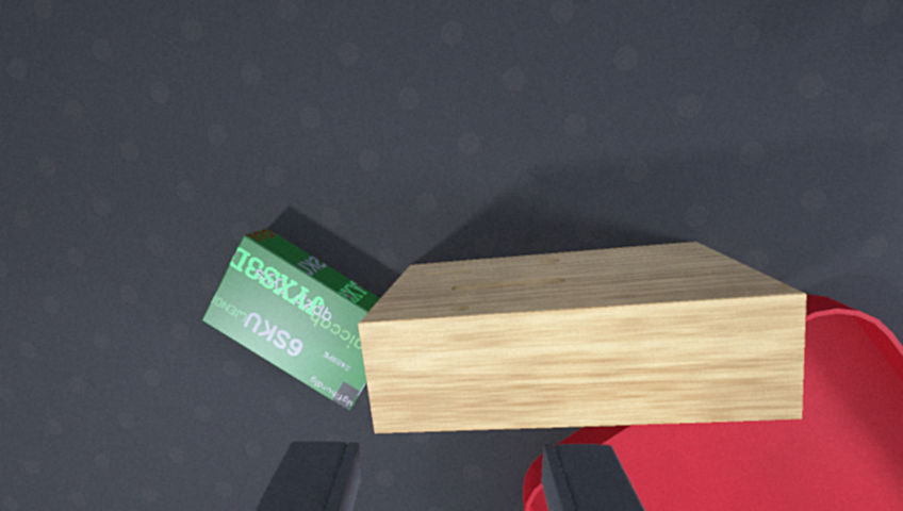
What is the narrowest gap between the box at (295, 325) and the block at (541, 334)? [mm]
5 millimetres
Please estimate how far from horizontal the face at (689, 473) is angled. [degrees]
0 deg
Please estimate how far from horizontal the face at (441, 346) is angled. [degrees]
0 deg
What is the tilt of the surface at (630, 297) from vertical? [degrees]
0 deg
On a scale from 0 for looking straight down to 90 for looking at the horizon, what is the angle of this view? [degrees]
14 deg
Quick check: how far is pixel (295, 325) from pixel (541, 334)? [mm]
172 millimetres
